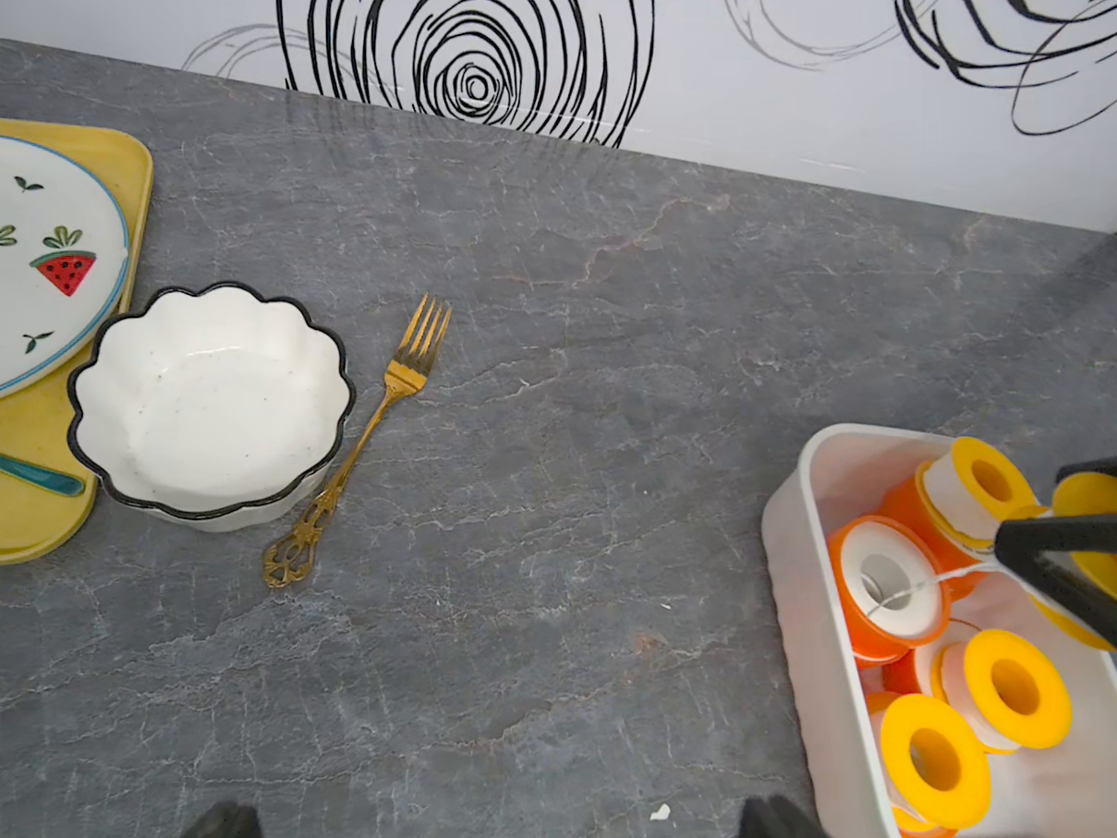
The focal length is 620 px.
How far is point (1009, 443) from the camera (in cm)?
49.5
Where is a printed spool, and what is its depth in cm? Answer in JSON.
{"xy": [882, 565], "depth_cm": 35.8}
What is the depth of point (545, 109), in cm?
57.1
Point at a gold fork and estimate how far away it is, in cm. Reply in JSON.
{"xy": [407, 372], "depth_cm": 41.0}
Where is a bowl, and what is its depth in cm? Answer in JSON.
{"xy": [211, 392], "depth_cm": 36.7}
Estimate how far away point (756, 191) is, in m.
0.585
